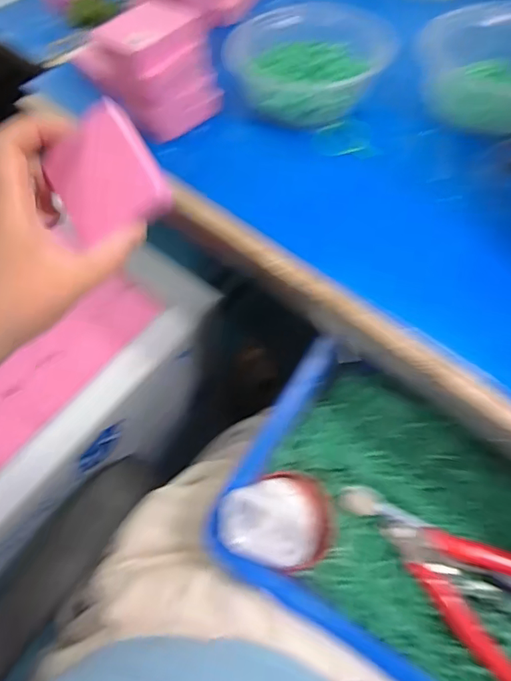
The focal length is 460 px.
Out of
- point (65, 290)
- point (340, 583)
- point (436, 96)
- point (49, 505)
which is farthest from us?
point (49, 505)

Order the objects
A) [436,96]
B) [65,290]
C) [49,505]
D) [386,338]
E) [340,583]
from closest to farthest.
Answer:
[65,290], [386,338], [340,583], [436,96], [49,505]

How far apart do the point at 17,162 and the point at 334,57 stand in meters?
0.306

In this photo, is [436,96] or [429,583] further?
[436,96]

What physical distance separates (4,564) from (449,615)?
0.386m

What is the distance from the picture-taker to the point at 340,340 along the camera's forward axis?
1.237 ft

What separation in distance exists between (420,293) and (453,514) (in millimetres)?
175

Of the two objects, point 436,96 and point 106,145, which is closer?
point 106,145

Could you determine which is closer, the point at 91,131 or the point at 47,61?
the point at 91,131

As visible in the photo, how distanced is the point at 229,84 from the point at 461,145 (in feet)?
0.704

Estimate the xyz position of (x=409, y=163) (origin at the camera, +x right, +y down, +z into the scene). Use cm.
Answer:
(13.1, -15.4, 38.8)

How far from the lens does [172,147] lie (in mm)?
401

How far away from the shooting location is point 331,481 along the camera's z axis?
0.405 metres

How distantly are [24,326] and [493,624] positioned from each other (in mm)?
370

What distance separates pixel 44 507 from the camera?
1.498 feet

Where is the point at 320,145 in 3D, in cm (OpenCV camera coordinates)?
(5.9, -18.1, 40.5)

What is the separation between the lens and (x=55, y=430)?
0.435 m

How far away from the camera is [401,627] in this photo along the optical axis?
1.202 feet

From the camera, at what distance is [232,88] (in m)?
0.401

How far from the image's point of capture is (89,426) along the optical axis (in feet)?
1.456

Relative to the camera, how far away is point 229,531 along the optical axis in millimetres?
351

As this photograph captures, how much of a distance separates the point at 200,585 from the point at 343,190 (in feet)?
1.115

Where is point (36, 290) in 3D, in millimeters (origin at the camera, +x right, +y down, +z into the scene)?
(-111, -26, 220)
